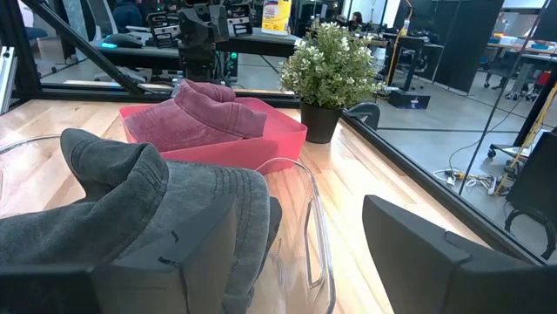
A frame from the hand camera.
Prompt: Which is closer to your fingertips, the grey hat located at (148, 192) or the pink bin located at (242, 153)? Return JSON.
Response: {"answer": "grey hat"}

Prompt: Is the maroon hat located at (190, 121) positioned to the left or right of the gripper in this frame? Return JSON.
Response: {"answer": "left"}

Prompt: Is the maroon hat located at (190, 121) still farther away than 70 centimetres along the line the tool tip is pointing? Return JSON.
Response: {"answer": false}

